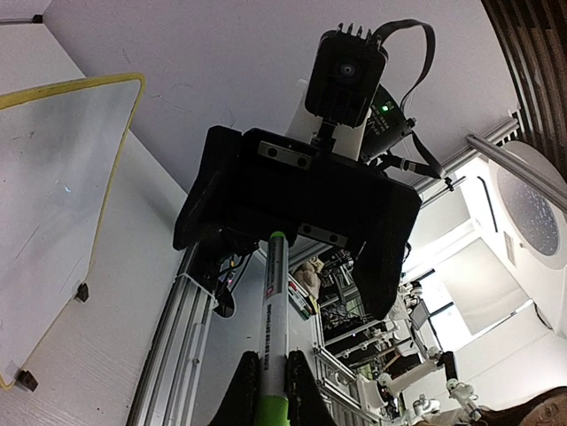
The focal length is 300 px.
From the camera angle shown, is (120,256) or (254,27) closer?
(120,256)

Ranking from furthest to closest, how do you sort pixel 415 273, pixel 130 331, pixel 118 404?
pixel 415 273 → pixel 130 331 → pixel 118 404

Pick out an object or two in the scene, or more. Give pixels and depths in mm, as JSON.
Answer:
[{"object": "white marker", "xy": [275, 293], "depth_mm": 116}, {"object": "whiteboard", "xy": [53, 169], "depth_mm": 173}]

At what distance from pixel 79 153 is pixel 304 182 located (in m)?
0.18

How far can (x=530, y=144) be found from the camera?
221.3 centimetres

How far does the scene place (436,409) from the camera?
103.68 inches

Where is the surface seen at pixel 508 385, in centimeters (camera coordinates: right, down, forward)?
(332.7, 254.4, 290.0)

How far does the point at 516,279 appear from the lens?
3701 mm

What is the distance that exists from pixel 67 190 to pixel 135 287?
0.31m

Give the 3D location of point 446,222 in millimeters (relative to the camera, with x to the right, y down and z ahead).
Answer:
(2850, 243, 4510)

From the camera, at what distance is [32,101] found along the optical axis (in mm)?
117

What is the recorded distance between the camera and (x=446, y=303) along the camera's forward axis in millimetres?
4459

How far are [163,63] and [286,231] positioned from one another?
64.7 centimetres

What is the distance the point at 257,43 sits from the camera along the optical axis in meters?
0.63

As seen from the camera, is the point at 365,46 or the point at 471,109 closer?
the point at 365,46

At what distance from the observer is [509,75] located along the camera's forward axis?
625mm

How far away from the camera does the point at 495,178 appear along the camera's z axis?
299.3 centimetres

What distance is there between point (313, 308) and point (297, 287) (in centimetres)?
9.5
